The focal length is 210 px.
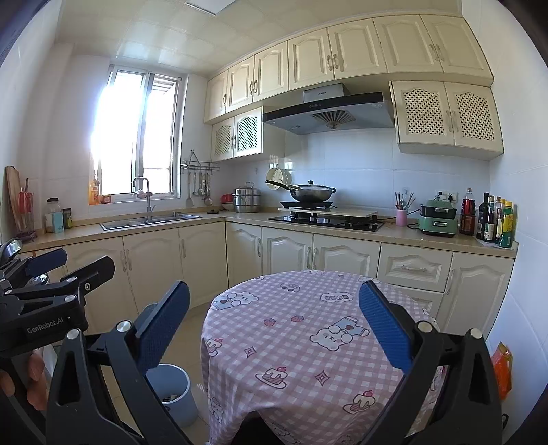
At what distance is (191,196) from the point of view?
2.084 meters

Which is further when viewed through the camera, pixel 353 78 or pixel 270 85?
pixel 270 85

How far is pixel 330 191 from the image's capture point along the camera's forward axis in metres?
1.516

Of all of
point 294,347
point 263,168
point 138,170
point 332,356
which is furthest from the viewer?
point 263,168

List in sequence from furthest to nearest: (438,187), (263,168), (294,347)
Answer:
(263,168)
(438,187)
(294,347)

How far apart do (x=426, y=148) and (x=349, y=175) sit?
0.695m

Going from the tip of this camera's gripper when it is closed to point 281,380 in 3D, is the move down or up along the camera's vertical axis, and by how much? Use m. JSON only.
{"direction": "down", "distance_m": 0.219}

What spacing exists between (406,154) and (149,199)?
210.5cm

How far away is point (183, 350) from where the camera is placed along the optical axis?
3.701 ft

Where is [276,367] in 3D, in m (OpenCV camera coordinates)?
(0.005, 0.251, 0.309)

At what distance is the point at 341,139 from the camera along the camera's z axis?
63.96 inches

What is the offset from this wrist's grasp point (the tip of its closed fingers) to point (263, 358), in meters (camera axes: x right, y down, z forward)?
(-0.018, 0.210, 0.202)

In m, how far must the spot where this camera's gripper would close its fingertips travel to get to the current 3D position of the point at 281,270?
1.347

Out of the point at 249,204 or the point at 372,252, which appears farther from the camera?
the point at 249,204

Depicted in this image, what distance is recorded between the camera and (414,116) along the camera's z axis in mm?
974

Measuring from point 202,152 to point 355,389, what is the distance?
2.330 metres

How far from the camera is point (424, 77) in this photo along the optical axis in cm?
82.4

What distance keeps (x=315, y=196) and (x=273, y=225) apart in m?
0.368

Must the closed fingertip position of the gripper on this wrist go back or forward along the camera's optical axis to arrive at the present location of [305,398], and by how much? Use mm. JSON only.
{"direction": "forward", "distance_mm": 106}

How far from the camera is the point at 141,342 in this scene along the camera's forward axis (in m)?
0.063

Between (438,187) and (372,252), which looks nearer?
(372,252)

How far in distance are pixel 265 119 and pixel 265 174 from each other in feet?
2.426

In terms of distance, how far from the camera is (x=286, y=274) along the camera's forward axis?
74.9 cm

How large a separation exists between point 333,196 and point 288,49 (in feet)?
4.407

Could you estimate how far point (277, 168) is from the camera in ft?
6.638

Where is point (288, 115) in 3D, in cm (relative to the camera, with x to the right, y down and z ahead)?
(10.6, -75.7, 134.6)

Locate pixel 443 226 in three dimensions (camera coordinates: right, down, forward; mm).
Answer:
(899, 17, 857)
